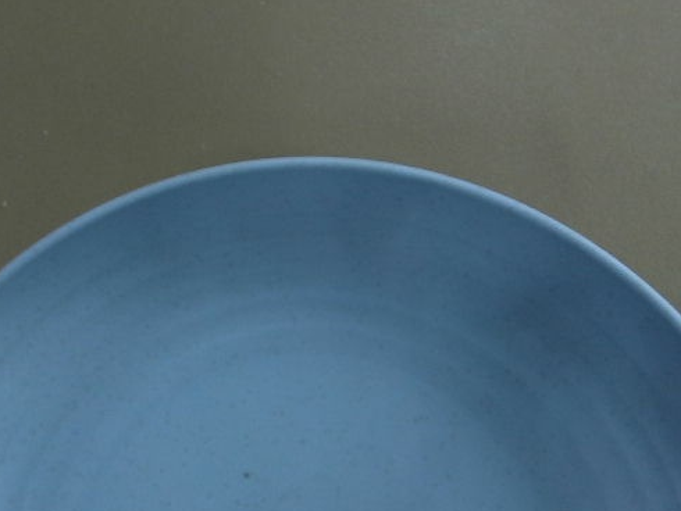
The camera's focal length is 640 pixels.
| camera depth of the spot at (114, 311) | 0.165 m. |
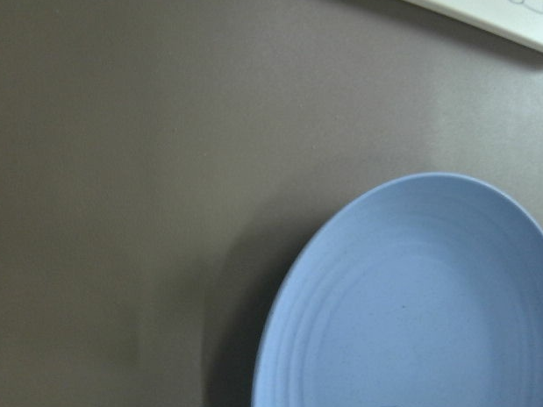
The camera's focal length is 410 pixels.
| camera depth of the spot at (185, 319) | 0.191 m. |
